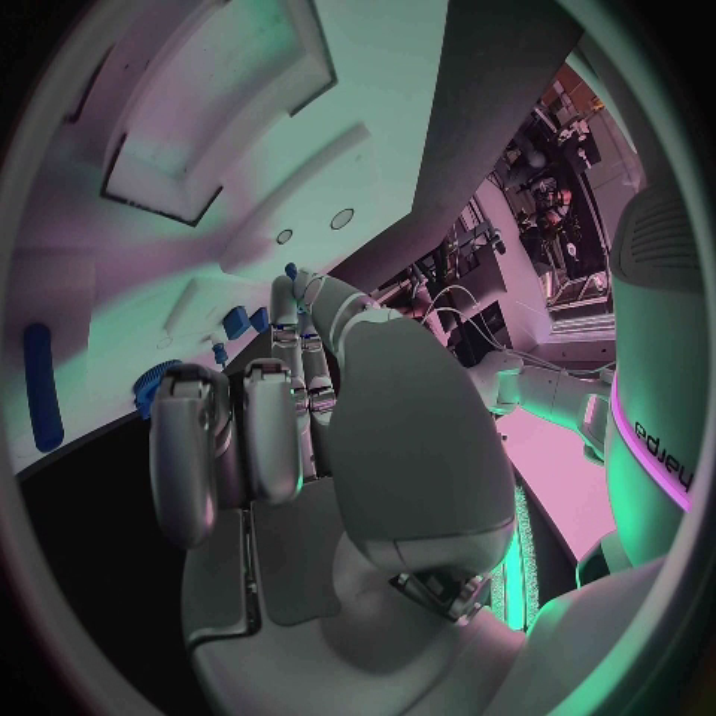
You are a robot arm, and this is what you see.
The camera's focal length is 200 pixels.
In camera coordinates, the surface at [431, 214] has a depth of 11.2 inches.
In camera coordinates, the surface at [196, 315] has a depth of 5.0 inches.
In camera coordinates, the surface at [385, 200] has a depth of 6.7 inches.
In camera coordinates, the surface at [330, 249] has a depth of 7.5 inches.
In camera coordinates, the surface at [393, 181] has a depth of 5.7 inches.
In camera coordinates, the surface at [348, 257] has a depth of 10.1 inches.
